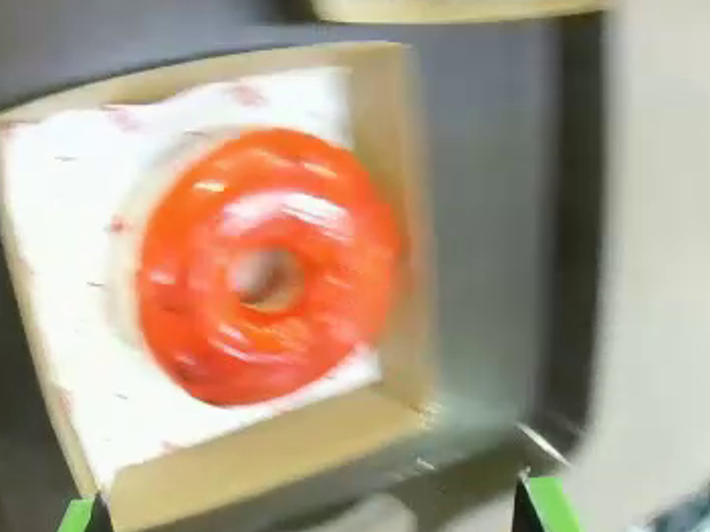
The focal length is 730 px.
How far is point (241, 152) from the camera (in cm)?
22.1
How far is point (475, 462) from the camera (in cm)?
33.8
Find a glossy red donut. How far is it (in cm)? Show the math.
Pixel: (285, 196)
Edge pixels: (150, 348), (371, 186)
Size in pixels = √((371 − 150)² + (348 − 186)²) = 274 px
True size ≈ 8.9 cm
Distance from the camera = focal length × true size / size in pixels = 730 × 8.9 / 274 = 23.7 cm
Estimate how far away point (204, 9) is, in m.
0.236
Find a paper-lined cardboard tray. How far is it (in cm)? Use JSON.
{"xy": [212, 458], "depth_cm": 26.2}
